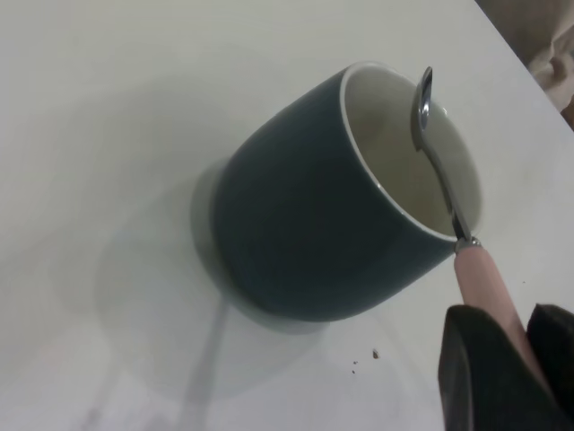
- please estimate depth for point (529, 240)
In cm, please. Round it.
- About 46 cm.
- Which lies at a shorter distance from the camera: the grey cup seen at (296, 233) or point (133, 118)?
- The grey cup seen at (296, 233) is nearer.
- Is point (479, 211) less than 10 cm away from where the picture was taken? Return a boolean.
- false
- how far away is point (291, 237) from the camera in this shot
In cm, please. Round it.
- Roughly 22 cm.
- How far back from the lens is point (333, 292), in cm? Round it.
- Close to 22 cm.
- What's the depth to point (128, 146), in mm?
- Roughly 247 mm from the viewpoint.
